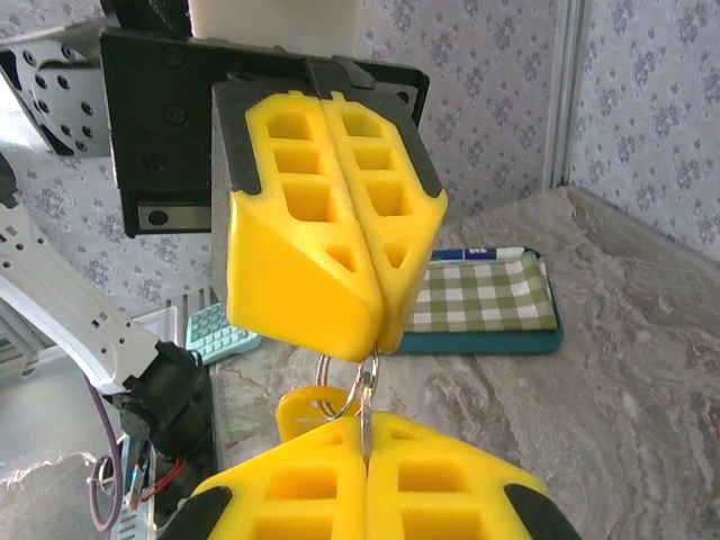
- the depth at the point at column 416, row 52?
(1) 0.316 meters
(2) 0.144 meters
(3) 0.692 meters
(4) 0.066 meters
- (3) 0.692 meters
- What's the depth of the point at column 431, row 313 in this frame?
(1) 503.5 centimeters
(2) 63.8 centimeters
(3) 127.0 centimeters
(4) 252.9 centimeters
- (2) 63.8 centimeters
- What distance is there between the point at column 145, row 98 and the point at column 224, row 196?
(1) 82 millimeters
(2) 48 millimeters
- (2) 48 millimeters
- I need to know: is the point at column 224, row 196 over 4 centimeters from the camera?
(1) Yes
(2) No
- (1) Yes
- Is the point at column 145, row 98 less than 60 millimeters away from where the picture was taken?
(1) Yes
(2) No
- (2) No
